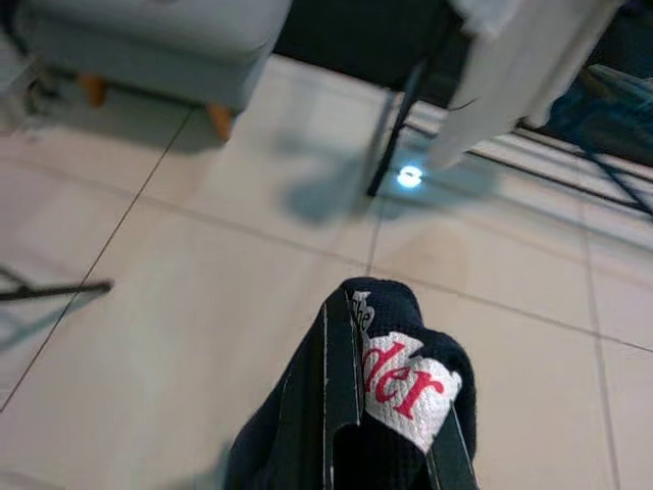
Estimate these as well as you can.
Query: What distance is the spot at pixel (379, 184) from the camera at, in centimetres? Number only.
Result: 104.0
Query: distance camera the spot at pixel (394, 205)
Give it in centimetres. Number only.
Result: 108.4
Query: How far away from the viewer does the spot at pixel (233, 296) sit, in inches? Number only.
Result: 35.3
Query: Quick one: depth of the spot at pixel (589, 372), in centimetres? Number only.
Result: 96.6
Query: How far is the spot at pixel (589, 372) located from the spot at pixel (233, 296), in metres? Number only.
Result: 0.843
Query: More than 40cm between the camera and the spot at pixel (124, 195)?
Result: Yep.
